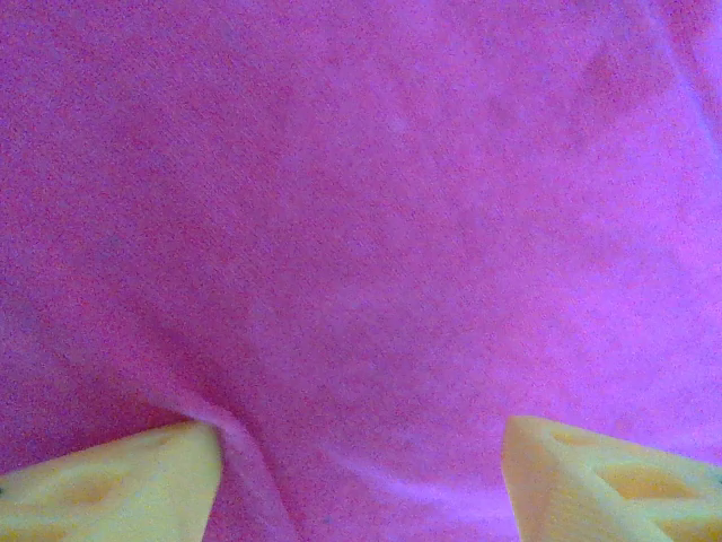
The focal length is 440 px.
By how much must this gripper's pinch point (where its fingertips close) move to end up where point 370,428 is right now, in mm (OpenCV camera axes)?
(3, 2, 13)

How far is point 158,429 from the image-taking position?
0.273 feet

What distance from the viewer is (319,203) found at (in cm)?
8.5

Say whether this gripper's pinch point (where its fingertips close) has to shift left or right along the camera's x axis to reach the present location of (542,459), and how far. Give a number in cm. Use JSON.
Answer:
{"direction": "right", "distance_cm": 3.1}

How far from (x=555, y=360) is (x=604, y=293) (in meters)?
0.02

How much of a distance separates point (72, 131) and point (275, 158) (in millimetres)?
32

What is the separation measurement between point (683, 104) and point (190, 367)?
0.13 meters

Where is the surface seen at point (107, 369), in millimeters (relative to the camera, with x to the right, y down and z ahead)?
(-45, 18, 81)

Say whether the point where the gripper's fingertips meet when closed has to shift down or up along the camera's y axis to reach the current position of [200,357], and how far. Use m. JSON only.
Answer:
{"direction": "up", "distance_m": 0.019}

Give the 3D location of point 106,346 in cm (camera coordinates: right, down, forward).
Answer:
(-4.5, 1.3, 7.9)

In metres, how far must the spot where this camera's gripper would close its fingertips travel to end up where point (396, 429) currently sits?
0.02

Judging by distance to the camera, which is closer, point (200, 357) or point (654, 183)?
point (200, 357)

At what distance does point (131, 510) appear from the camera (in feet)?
0.20

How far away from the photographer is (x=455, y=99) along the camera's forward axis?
0.09 metres

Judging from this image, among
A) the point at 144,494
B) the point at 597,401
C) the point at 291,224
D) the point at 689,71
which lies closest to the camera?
the point at 144,494

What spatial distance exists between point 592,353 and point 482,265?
0.05 metres

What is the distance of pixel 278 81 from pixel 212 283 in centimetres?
3.8

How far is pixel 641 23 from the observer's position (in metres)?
0.10

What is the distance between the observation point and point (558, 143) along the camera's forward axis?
100mm

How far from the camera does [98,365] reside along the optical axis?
0.08 metres

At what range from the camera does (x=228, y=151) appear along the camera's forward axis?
0.252 feet

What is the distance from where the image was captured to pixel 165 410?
8.6 cm

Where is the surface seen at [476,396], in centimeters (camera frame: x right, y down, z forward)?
(3.2, 3.2, 11.5)

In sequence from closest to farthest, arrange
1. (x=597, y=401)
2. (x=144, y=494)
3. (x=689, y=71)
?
(x=144, y=494) < (x=689, y=71) < (x=597, y=401)

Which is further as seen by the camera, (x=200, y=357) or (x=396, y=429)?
(x=396, y=429)

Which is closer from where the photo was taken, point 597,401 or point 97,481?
point 97,481
